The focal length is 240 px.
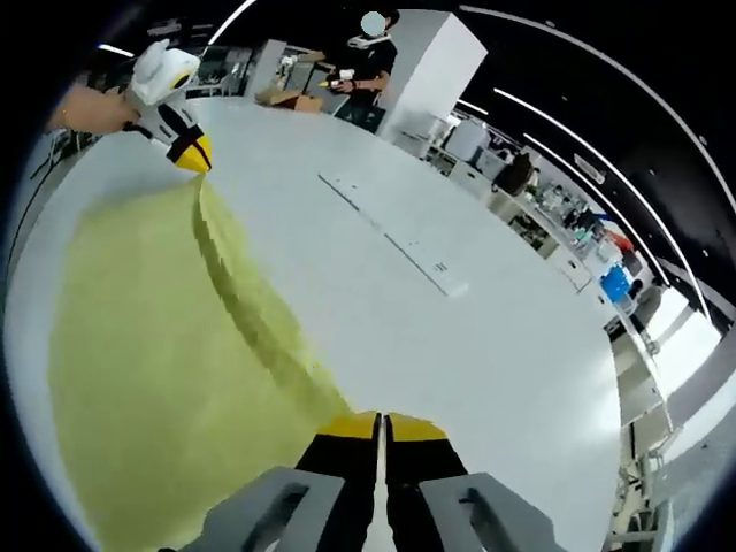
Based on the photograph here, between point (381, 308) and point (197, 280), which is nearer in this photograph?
point (197, 280)

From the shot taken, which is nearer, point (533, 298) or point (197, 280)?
point (197, 280)

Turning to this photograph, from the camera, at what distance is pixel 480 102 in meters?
4.060

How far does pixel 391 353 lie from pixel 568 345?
0.374 metres

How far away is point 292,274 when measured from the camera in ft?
0.656

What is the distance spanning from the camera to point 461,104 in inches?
169.16

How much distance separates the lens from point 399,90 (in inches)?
70.88

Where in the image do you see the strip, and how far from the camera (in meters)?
(391, 236), 0.308 meters

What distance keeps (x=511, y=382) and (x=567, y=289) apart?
585 mm

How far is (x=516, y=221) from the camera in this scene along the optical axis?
3813mm

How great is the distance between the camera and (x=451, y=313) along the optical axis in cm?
25.3

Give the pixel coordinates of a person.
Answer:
(366, 69)

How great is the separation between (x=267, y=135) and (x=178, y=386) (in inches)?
23.49

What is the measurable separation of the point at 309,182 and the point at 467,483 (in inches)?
15.36

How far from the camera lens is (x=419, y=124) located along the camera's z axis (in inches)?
79.03

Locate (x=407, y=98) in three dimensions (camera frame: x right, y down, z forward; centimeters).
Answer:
(30.4, -211.0, 190.2)

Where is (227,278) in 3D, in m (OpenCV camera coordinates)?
(-0.116, -0.015, 0.160)

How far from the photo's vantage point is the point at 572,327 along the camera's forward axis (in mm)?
405

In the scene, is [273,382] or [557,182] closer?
[273,382]
